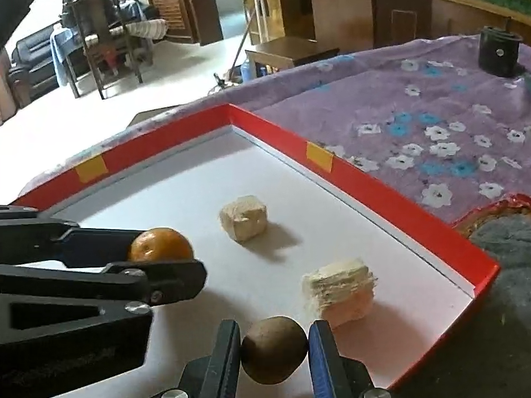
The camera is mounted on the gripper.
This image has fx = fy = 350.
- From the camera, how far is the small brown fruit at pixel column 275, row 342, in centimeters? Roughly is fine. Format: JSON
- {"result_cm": 11}
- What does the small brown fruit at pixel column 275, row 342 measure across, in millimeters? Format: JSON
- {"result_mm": 25}
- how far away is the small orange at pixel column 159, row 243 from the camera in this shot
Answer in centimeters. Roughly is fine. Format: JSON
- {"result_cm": 16}
